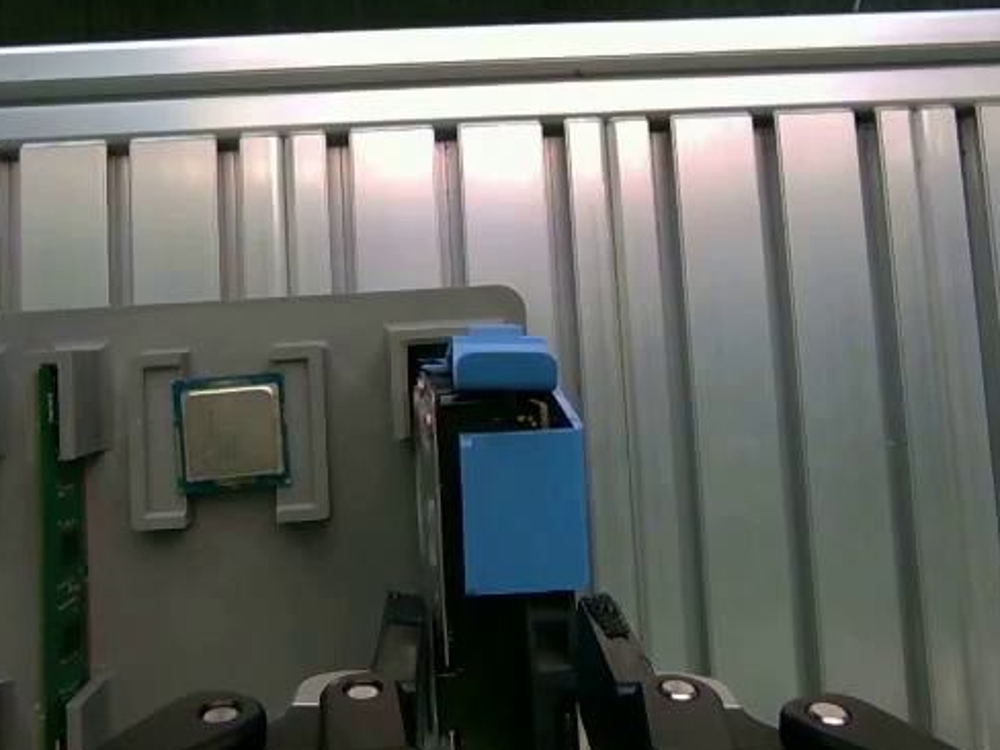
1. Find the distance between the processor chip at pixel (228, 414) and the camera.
26.3 cm
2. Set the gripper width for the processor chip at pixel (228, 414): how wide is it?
3.4 cm
